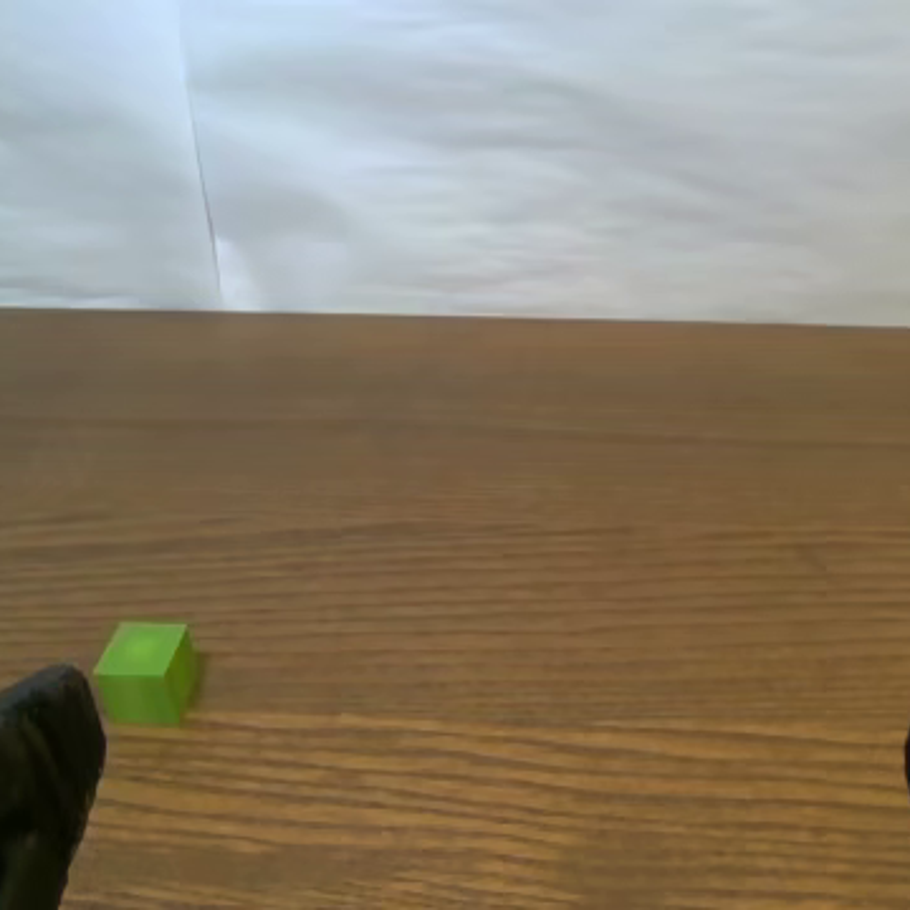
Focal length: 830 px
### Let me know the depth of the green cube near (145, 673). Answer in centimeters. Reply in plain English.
About 30.2 cm.

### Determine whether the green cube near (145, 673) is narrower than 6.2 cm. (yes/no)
Yes

